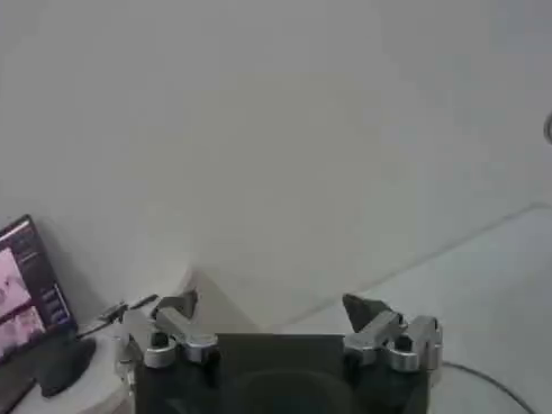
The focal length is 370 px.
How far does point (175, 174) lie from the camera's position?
0.670 meters

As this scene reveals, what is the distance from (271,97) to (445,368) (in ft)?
1.541

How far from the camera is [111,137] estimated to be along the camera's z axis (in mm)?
654

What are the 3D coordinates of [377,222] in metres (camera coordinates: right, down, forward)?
(0.182, 0.028, 0.686)

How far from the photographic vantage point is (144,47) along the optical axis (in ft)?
1.999

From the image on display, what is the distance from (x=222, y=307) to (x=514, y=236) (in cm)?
53.6

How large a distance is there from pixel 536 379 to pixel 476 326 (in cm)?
10.4

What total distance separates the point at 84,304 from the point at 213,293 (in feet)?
0.914

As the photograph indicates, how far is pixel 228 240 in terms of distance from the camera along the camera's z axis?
70.4 centimetres

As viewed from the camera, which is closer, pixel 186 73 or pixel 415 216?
pixel 186 73

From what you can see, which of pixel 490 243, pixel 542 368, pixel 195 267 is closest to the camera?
pixel 542 368

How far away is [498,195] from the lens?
667mm

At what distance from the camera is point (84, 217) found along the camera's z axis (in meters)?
0.699

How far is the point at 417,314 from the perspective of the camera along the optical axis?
58.7 cm

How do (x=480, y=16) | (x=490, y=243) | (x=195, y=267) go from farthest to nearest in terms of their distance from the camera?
(x=195, y=267) → (x=490, y=243) → (x=480, y=16)

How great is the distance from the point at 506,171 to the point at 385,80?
26.3 centimetres

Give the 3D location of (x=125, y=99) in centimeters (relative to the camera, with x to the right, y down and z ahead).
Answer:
(-26.5, -18.9, 63.4)

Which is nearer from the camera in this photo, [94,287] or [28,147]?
[28,147]

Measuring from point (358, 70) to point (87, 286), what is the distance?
0.664 meters

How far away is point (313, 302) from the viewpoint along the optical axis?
73.3 cm

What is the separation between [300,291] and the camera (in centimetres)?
72.9

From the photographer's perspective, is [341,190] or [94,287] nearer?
[341,190]

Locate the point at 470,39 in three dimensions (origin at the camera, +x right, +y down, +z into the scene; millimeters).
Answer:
(304, -262, 598)
